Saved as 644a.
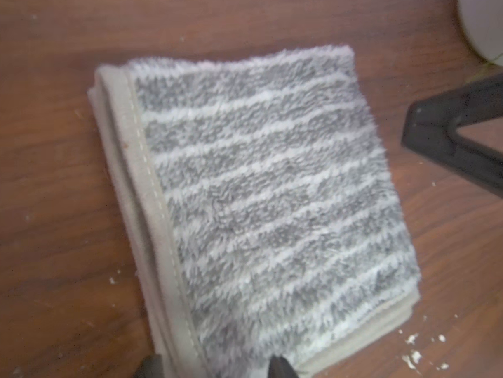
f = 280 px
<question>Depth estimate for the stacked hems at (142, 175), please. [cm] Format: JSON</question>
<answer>{"value_cm": 10.0}</answer>
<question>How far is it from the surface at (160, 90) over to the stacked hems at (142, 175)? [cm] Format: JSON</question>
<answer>{"value_cm": 3.2}</answer>
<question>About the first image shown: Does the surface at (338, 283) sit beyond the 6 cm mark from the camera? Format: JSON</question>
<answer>{"value": true}</answer>
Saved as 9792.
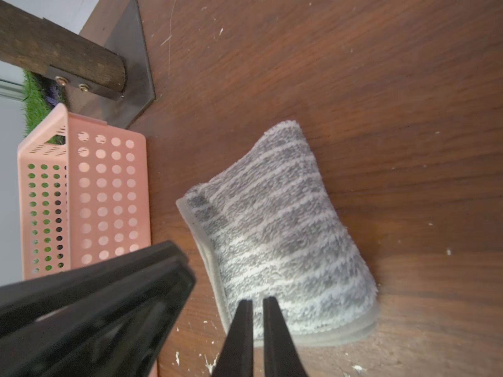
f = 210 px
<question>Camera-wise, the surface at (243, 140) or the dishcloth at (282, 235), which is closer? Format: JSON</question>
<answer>{"value": "dishcloth at (282, 235)"}</answer>
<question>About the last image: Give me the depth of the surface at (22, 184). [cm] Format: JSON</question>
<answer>{"value_cm": 34.0}</answer>
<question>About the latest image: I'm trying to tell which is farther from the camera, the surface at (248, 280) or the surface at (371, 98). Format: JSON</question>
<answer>{"value": "surface at (248, 280)"}</answer>
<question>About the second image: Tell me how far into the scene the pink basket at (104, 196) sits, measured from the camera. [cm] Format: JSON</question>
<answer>{"value_cm": 22.7}</answer>
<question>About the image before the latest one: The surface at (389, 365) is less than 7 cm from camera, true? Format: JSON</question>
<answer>{"value": false}</answer>
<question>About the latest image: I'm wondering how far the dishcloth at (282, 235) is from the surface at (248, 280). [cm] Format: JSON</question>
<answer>{"value_cm": 4.5}</answer>
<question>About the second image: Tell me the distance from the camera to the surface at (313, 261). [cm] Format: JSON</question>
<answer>{"value_cm": 12.1}</answer>
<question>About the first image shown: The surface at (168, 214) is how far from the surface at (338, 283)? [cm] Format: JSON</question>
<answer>{"value_cm": 8.5}</answer>
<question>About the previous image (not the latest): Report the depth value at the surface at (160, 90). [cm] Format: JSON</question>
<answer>{"value_cm": 10.5}</answer>
